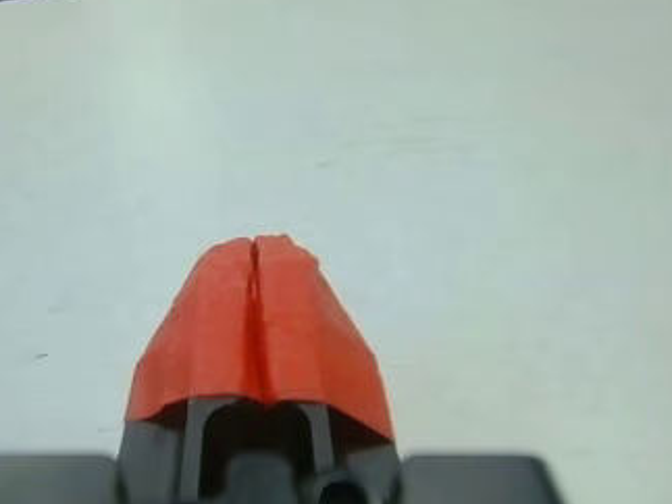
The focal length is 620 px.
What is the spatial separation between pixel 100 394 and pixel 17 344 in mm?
43

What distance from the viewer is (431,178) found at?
0.812ft

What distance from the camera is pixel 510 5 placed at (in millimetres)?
414

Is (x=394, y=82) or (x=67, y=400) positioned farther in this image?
(x=394, y=82)

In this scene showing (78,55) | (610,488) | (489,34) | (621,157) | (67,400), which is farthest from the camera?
(78,55)

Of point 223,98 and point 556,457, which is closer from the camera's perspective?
point 556,457

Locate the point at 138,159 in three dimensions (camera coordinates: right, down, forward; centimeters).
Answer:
(-9.4, -4.4, 29.1)

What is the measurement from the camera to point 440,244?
20.9 centimetres

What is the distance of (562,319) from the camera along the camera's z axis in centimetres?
17.6

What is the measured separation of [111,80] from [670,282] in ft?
1.10

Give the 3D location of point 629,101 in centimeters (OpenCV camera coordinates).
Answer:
(12.0, -6.1, 28.3)

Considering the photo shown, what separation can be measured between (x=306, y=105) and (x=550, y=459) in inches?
8.88

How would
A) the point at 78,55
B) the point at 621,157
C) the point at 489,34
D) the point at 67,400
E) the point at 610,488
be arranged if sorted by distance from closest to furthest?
the point at 610,488 < the point at 67,400 < the point at 621,157 < the point at 489,34 < the point at 78,55

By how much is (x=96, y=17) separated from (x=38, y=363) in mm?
443

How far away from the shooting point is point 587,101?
288 millimetres

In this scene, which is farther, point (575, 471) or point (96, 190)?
point (96, 190)

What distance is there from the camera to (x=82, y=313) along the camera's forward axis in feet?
0.64

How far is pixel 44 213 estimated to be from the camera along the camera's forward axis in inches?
10.11

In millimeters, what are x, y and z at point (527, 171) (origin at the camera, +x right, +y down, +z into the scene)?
(69, -29, 243)

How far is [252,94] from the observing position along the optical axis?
0.34m

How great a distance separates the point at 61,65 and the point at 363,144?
272 millimetres

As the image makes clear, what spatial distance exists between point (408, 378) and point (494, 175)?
0.11m

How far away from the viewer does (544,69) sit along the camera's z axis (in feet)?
1.06
